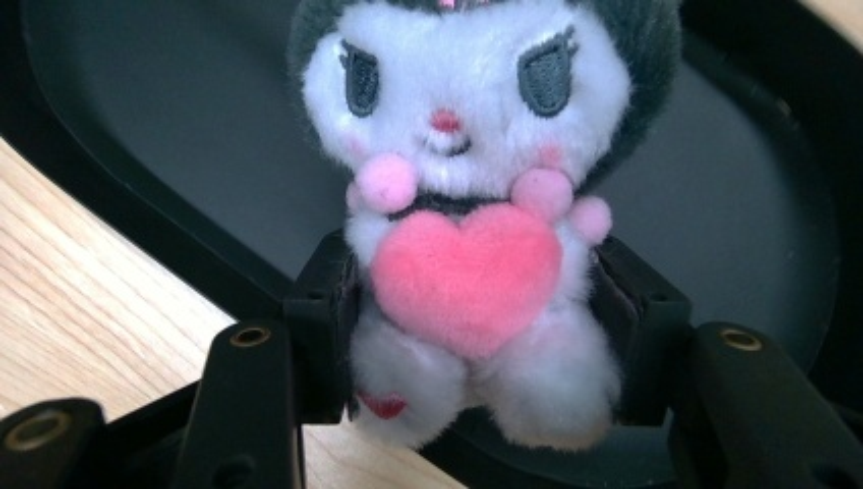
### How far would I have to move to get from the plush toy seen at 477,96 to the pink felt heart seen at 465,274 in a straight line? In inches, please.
Best guess: 0.9 inches.

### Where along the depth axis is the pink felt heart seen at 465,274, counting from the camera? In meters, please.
0.060 meters.

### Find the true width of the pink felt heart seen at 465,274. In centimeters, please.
Approximately 2.4 centimeters.

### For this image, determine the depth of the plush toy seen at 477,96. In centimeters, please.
It's about 5.8 centimeters away.

